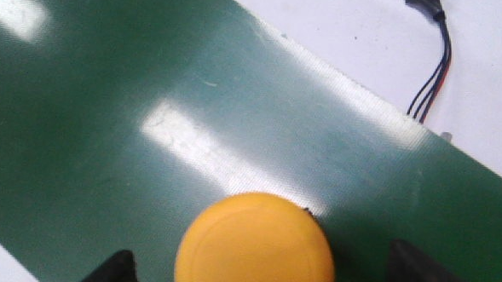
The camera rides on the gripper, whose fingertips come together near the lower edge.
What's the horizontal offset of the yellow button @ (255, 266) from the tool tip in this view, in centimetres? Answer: 0.3 left
